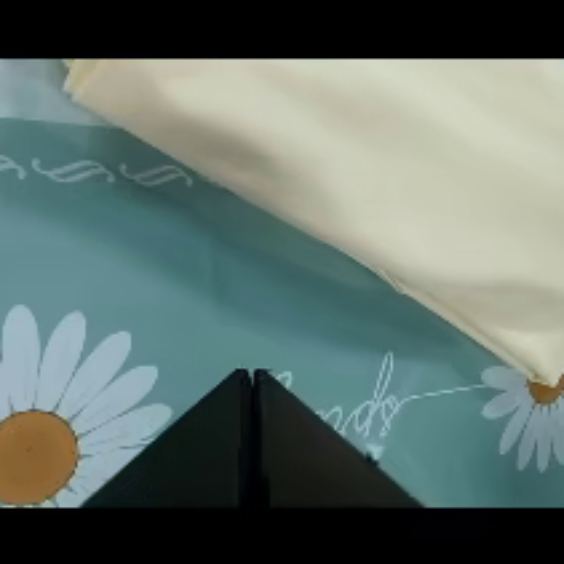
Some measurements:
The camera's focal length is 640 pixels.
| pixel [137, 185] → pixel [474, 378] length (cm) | 22.2 |
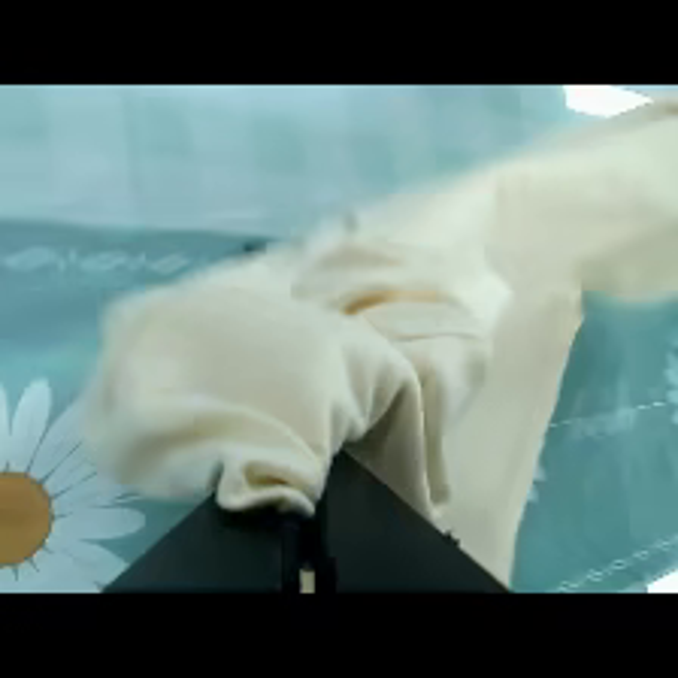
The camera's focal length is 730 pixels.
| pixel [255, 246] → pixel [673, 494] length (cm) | 43.2 |
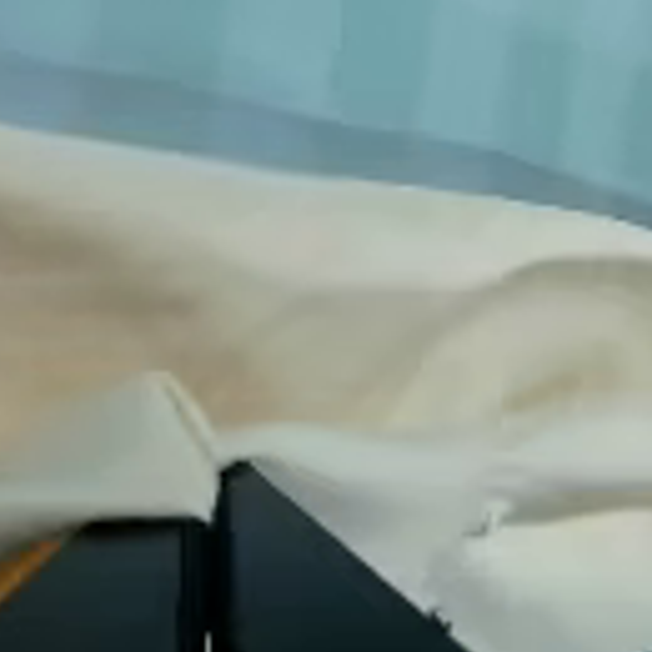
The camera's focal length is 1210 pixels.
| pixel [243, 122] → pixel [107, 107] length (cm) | 4.0 |
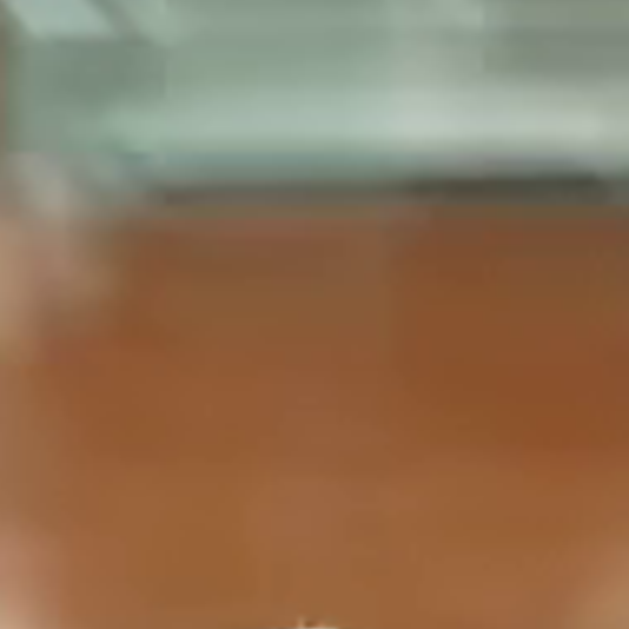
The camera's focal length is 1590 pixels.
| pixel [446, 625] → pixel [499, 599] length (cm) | 4.0 |
